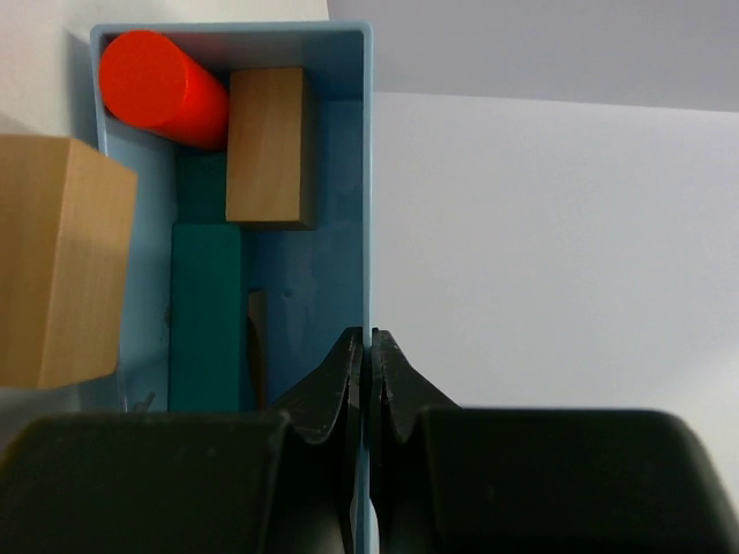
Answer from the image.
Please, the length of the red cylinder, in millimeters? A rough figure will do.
36 mm
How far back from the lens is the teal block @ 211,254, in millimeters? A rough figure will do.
152 mm
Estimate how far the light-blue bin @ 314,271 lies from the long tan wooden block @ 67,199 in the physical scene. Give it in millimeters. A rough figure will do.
87 mm
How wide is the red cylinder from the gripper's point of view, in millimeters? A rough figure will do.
22 mm
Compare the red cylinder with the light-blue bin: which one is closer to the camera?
the red cylinder
